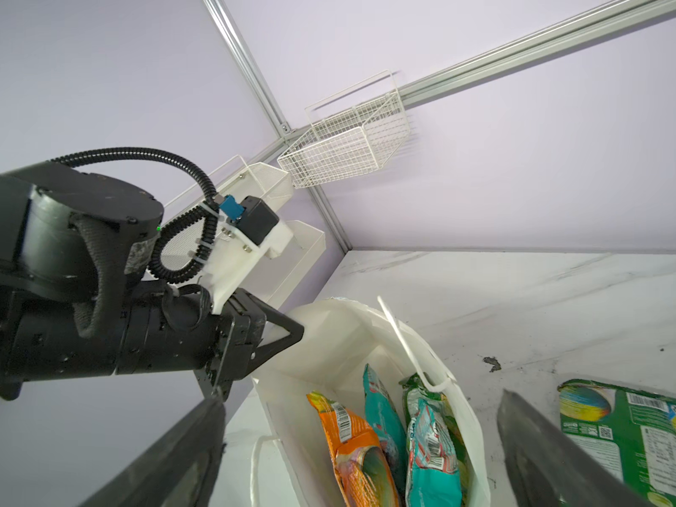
the spot at [650, 96] camera range = 0.38m.
the spot at [645, 393] depth estimate = 0.34m.
the spot at [285, 319] camera distance = 0.30m.
